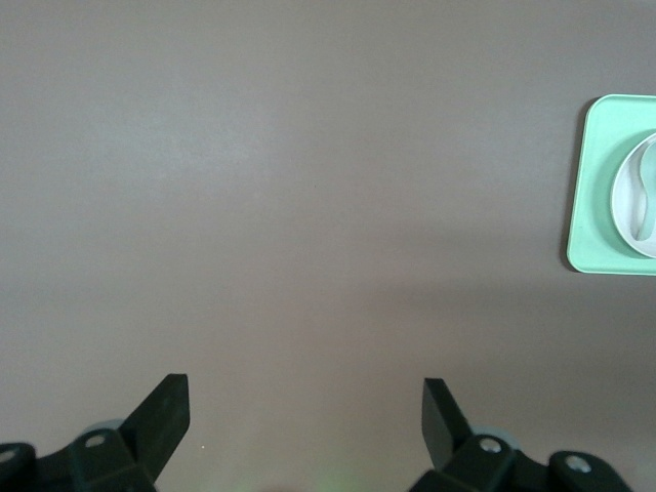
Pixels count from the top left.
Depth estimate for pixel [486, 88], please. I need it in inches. Roughly 22.8 in.
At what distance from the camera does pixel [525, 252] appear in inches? Looks like 24.3 in.
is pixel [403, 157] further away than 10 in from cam yes
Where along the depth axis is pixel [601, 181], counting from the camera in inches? It's 23.4 in away.
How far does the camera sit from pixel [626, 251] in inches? 24.1 in from the camera.
